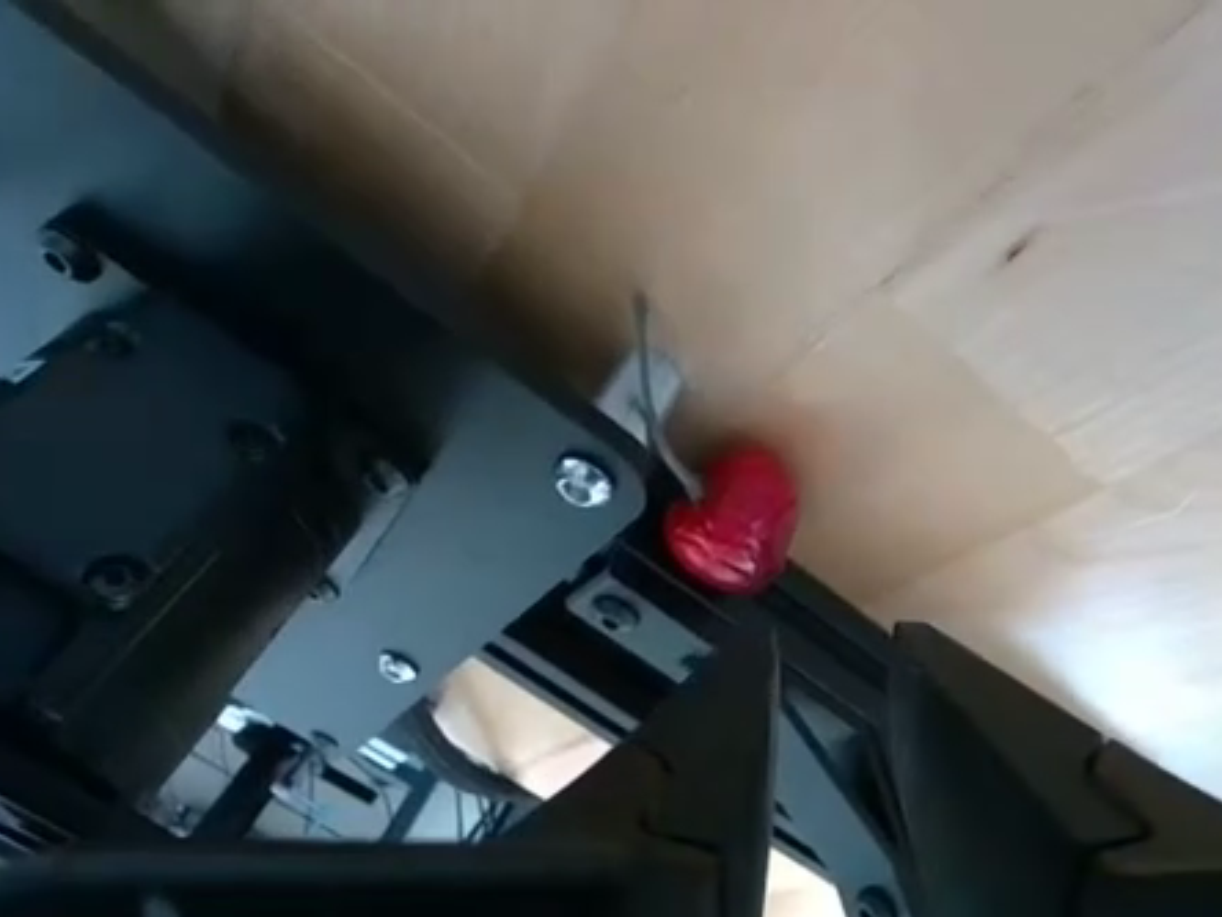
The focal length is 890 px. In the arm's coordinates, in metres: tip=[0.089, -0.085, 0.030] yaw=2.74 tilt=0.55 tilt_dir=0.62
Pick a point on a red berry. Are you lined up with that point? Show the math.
Red berry: at (733, 519)
Where the gripper would land: (883, 415)
Gap right in the picture ≈ -0.020 m
Gap up in the picture ≈ -0.018 m
Picture right, in the arm's axes = (cos(yaw), sin(yaw)) = (cos(2.74), sin(2.74)) = (-0.920, 0.391)
Picture up, in the arm's axes = (-sin(yaw), cos(yaw)) = (-0.391, -0.920)
Move = gap right × picture right + gap up × picture up = -0.020 × (-0.920, 0.391) + (-0.018) × (-0.391, -0.920) = (0.025, 0.009) m
New position = tip + move = (0.089, -0.085) + (0.025, 0.009) = (0.114, -0.076) m
Length of the move = √(0.025² + 0.009²) = 0.027 m
Lined up (within 0.02 m)? 0.027 ≥ 0.02, so no
